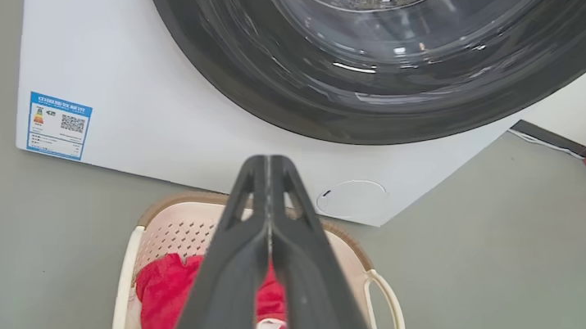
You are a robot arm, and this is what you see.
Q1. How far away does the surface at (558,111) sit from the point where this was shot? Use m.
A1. 1.042 metres.

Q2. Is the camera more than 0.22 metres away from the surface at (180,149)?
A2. Yep.

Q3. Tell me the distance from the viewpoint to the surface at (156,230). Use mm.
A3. 423 millimetres.

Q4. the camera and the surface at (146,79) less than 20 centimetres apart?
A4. Nope.

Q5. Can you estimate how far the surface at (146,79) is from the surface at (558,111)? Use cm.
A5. 105.7 centimetres.

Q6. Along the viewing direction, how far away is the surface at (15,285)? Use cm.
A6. 41.8 centimetres.

